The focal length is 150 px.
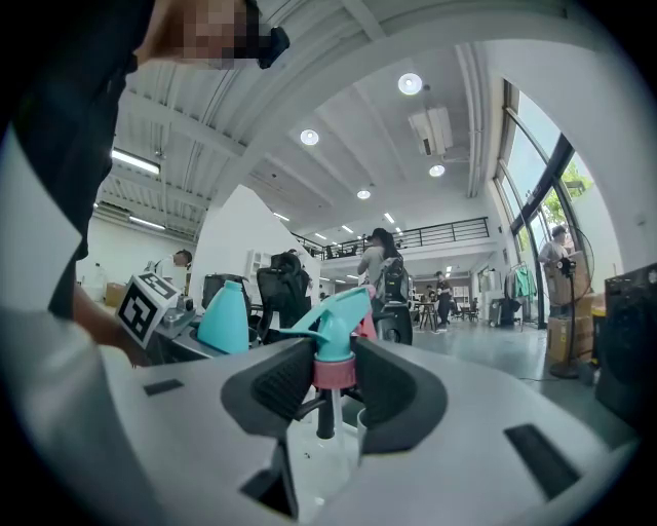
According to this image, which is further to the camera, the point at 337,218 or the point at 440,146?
the point at 337,218

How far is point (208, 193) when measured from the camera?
251.6 centimetres

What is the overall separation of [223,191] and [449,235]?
667.8cm

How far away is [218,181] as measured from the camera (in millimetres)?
2206

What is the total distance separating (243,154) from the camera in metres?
1.555

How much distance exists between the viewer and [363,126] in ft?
12.217

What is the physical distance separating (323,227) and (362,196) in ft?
8.568

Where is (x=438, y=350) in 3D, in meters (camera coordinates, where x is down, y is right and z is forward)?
(1.472, 1.714, 2.068)

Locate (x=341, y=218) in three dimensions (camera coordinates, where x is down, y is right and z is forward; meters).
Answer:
(-2.107, 0.311, 7.336)

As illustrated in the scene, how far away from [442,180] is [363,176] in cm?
316.4

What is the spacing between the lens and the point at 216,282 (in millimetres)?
2174

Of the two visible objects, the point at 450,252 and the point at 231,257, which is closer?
the point at 231,257

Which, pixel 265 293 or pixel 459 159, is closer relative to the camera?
pixel 265 293

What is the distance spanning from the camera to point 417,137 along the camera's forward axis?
345.1 centimetres

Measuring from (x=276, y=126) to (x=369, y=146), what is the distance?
14.334 feet

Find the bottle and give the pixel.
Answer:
[226, 318]

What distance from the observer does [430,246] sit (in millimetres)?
5128

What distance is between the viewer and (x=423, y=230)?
5.511m
